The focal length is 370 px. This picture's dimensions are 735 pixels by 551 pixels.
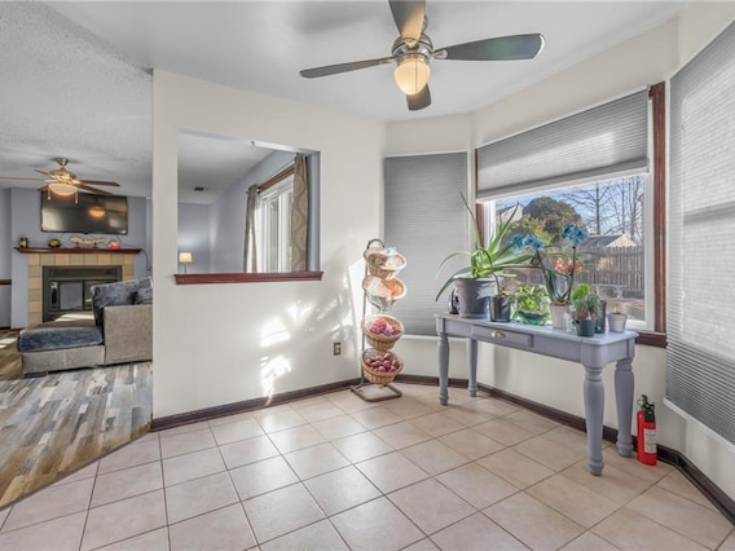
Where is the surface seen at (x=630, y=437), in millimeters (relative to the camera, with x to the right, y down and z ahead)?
(1510, 934, 2201)

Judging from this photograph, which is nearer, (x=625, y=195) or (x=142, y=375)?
(x=625, y=195)

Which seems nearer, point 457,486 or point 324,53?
point 457,486

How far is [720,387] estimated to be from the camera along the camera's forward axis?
1.73m

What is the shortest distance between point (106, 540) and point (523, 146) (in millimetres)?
3349

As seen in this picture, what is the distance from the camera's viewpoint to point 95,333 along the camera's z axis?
3913 millimetres

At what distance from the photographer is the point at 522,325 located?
247cm

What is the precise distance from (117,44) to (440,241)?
2686 mm

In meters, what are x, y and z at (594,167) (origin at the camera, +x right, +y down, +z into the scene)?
(1.46, -0.69, 2.45)

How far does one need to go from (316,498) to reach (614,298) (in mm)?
2174

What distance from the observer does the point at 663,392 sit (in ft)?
7.14

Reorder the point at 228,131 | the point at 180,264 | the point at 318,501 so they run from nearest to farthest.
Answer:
the point at 318,501, the point at 228,131, the point at 180,264

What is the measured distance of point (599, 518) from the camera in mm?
1672

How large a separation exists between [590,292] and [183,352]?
266 centimetres

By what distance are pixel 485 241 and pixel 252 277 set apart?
1975 millimetres

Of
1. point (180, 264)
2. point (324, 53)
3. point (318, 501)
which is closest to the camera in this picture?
point (318, 501)

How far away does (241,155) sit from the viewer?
457 cm

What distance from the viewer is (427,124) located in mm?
3423

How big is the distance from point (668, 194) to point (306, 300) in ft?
8.15

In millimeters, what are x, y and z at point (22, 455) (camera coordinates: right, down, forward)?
(-2034, 1064, 2112)

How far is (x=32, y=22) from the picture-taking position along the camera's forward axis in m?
2.02

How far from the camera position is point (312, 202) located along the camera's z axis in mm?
3293
